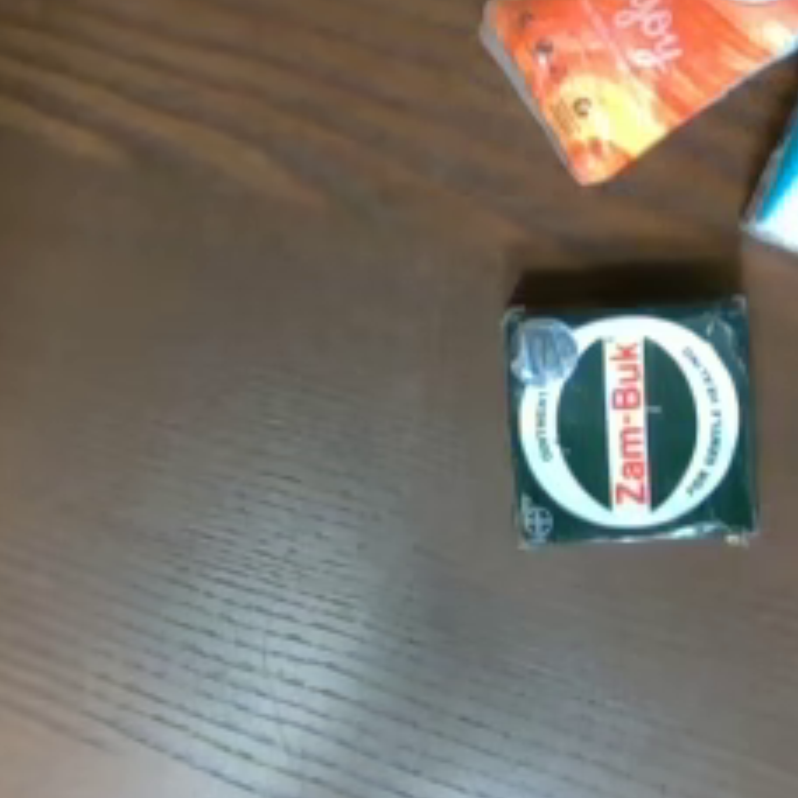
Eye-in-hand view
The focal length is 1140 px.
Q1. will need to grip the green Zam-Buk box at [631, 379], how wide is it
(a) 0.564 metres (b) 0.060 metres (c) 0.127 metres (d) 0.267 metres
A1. (b) 0.060 metres

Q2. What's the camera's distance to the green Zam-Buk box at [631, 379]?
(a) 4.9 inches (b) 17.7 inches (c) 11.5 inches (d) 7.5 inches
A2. (c) 11.5 inches

